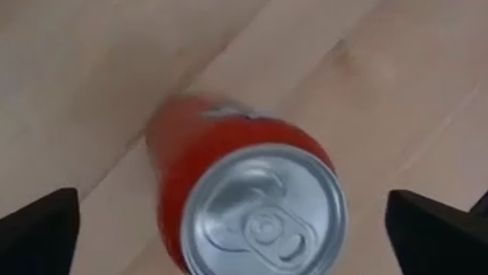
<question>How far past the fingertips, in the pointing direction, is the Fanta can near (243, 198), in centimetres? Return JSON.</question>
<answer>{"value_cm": 2.4}</answer>
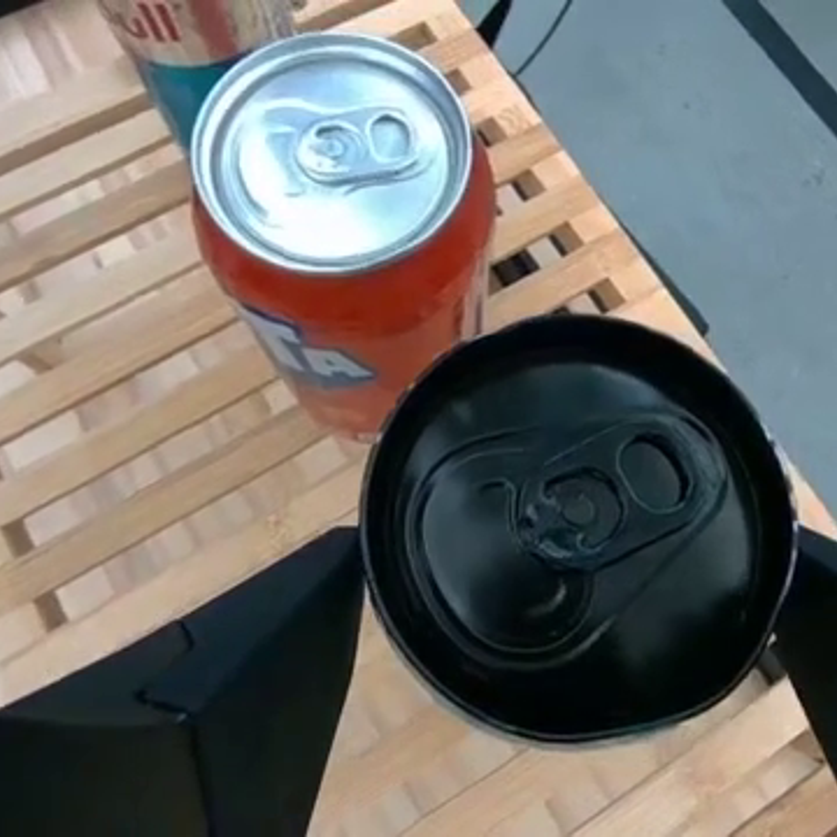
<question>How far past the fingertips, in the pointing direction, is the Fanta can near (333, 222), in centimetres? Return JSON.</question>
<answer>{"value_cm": 5.3}</answer>
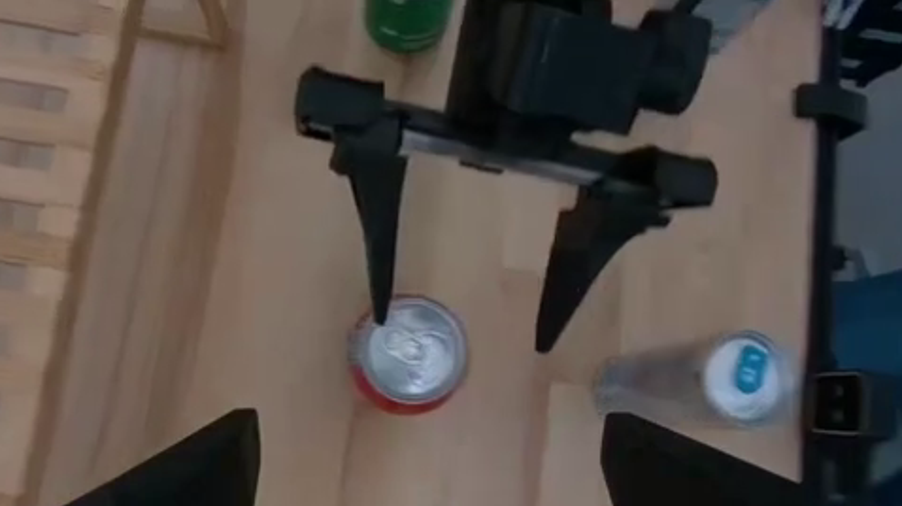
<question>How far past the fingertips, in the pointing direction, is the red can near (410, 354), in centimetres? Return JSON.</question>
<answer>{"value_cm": 19.2}</answer>
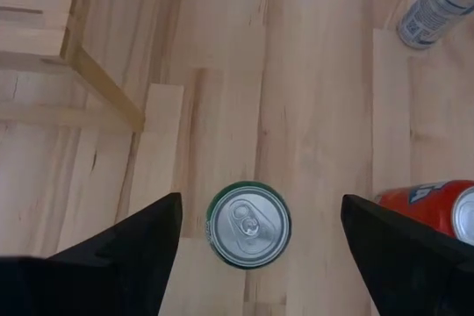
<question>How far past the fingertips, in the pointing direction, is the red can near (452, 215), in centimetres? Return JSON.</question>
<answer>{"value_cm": 8.5}</answer>
